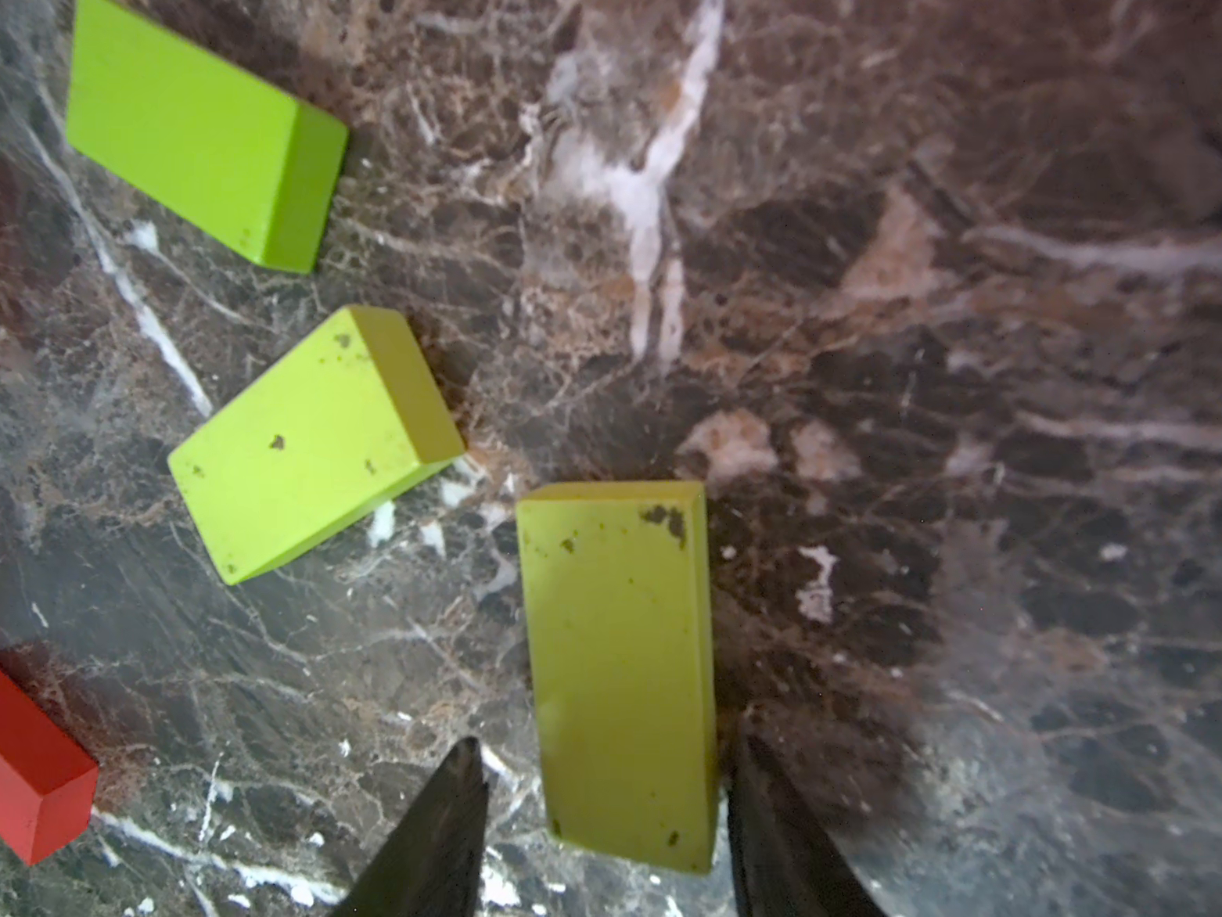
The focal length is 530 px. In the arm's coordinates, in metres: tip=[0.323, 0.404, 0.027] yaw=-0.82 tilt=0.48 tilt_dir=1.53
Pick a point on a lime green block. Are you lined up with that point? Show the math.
Lime green block: pixel (199, 132)
Where the gripper would land: (604, 761)
Gap right in the image ≈ -0.079 m
Gap up in the image ≈ 0.106 m
Image right, in the arm's axes = (cos(yaw), sin(yaw)) = (cos(-0.82), sin(-0.82)) = (0.682, -0.731)
Image up, in the arm's axes = (-sin(yaw), cos(yaw)) = (0.731, 0.682)
Move = gap right * image right + gap up * image up = -0.079 * (0.682, -0.731) + 0.106 * (0.731, 0.682) = (0.024, 0.130) m
Goal = tip + move = (0.323, 0.404) + (0.024, 0.130) = (0.347, 0.534) m
Length of the move = sqrt(0.024^2 + 0.130^2) = 0.132 m
Lined up (within 0.02 m)? 0.132 >= 0.02, so no
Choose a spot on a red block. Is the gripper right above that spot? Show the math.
Red block: pixel (23, 771)
Where the gripper would land: (604, 761)
Gap right in the image ≈ -0.187 m
Gap up in the image ≈ -0.047 m
Image right, in the arm's axes = (cos(yaw), sin(yaw)) = (cos(-0.82), sin(-0.82)) = (0.682, -0.731)
Image up, in the arm's axes = (-sin(yaw), cos(yaw)) = (0.731, 0.682)
Move = gap right * image right + gap up * image up = -0.187 * (0.682, -0.731) + (-0.047) * (0.731, 0.682) = (-0.162, 0.105) m
Goal = tip + move = (0.323, 0.404) + (-0.162, 0.105) = (0.161, 0.509) m
Length of the move = sqrt((-0.162)^2 + 0.105^2) = 0.193 m
Lined up (within 0.02 m)? 0.193 >= 0.02, so no
